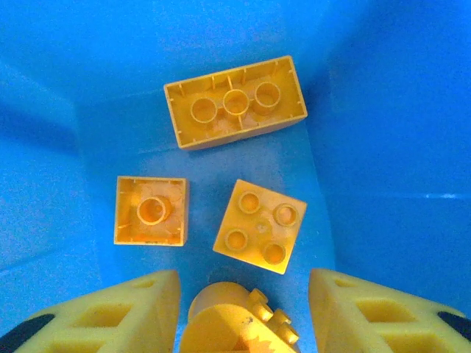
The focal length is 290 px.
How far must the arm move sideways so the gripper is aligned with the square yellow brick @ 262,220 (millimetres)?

Around 8 mm to the right.

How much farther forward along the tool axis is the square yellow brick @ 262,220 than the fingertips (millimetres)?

33 mm.

